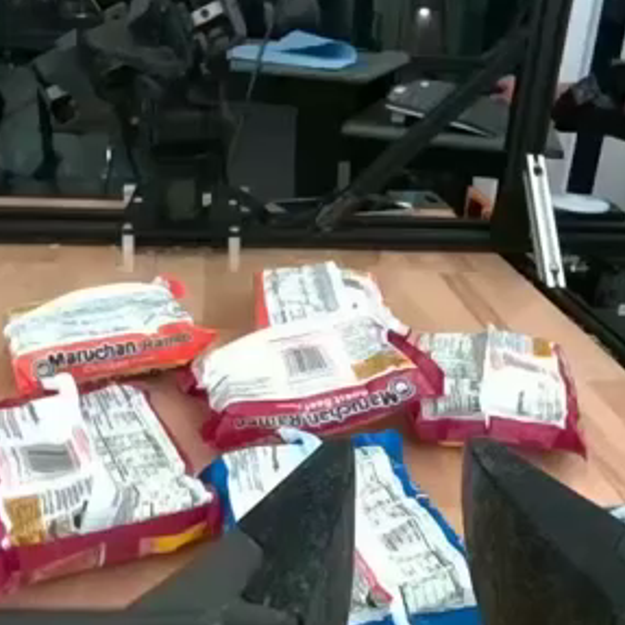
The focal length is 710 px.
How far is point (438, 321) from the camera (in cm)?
62.6
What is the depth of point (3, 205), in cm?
77.2
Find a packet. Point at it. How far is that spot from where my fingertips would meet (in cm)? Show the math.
Where the fingertips would meet: at (405, 463), depth ≈ 11.0 cm
Packet: at (112, 332), depth ≈ 45.7 cm
Forward = object depth - fingertip depth = 45.7 - 11.0 = 34.7 cm
Right of the fingertips ≈ -15.8 cm
Down from the fingertips ≈ -2.4 cm
Total distance = sqrt(forward^2 + right^2 + down^2) = sqrt(34.7^2 + (-15.8)^2 + (-2.4)^2) = 38.2 cm
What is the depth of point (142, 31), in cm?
51.5
